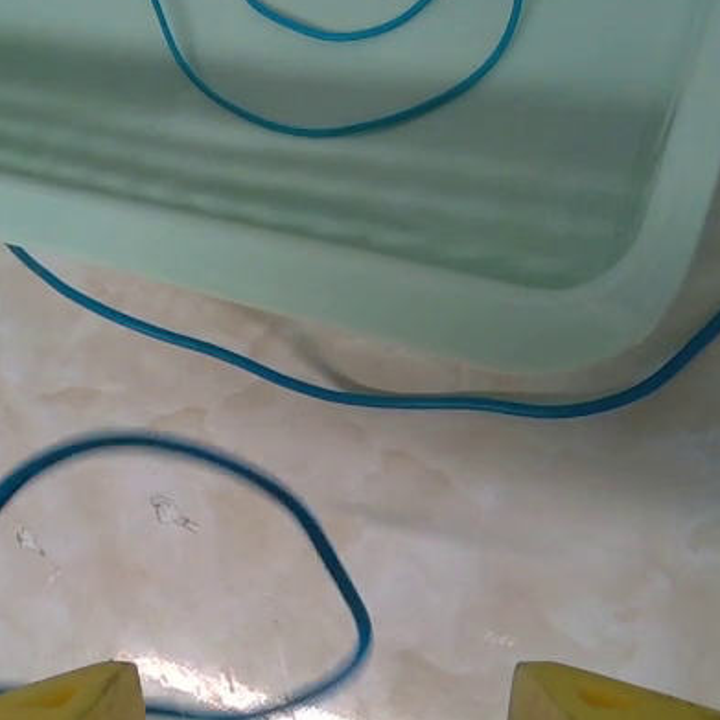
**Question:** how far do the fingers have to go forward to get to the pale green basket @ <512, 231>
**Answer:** 102 millimetres

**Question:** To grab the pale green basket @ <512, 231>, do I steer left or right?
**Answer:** right

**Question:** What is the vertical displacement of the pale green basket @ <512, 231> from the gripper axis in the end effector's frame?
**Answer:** up: 40 millimetres

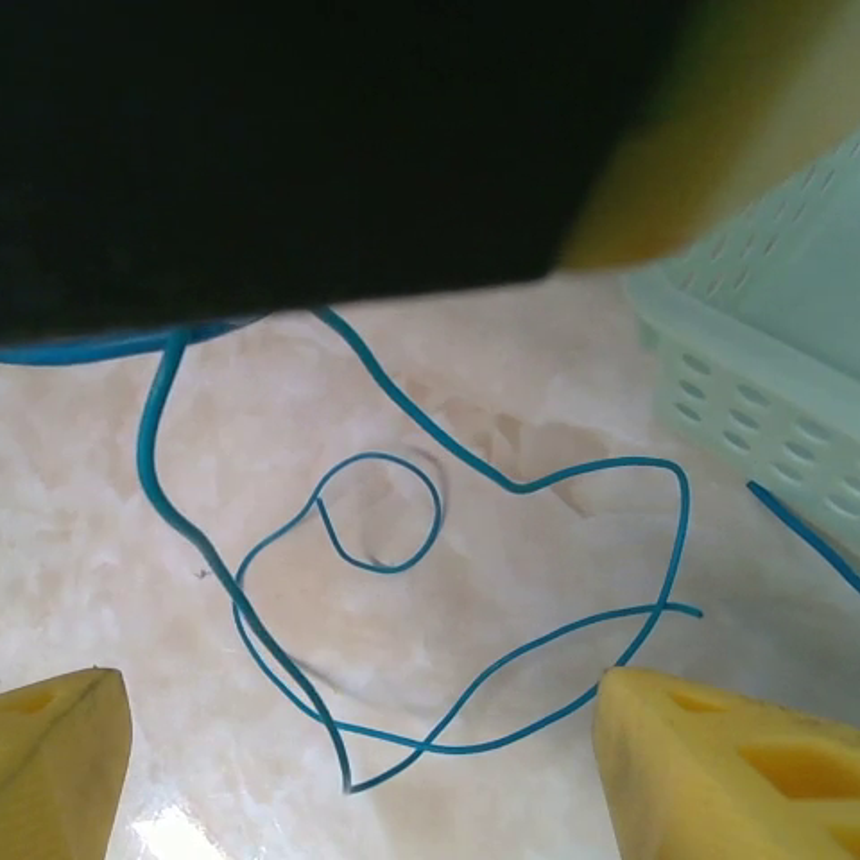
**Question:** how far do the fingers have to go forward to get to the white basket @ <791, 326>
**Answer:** 146 millimetres

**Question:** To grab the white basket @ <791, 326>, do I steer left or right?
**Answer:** right

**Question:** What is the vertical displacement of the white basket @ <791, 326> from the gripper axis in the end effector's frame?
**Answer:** up: 7 millimetres

